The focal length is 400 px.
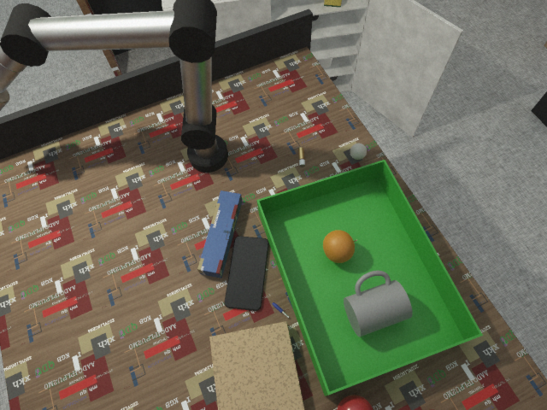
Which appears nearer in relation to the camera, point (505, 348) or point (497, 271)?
point (505, 348)

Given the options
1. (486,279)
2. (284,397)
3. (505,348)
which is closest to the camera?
(284,397)

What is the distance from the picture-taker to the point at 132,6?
2.219m

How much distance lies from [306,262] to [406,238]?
0.228m

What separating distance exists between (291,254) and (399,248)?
0.778 ft

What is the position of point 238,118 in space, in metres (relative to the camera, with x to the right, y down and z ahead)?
(-0.091, -0.227, 1.060)

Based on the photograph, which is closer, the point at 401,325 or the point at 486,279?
the point at 401,325

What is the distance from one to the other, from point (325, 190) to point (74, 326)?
0.606 meters

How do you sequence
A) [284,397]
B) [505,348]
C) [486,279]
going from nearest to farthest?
[284,397] → [505,348] → [486,279]

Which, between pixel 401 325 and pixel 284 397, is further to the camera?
pixel 401 325

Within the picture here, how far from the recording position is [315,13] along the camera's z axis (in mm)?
1766

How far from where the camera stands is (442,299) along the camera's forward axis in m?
0.832

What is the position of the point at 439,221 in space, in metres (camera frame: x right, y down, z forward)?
(0.772, 0.077, 1.881)

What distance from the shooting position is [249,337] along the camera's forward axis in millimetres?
780

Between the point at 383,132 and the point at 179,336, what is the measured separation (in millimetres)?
1638

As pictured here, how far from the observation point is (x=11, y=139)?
0.990 metres

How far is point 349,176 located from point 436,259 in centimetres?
25.2

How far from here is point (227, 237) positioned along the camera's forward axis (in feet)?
2.861

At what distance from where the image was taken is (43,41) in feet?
2.343

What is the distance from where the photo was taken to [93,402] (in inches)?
30.22

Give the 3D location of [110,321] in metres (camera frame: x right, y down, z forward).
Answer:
(-0.336, 0.240, 0.835)

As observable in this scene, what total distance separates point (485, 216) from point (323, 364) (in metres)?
1.441

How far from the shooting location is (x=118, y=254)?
90.1 cm
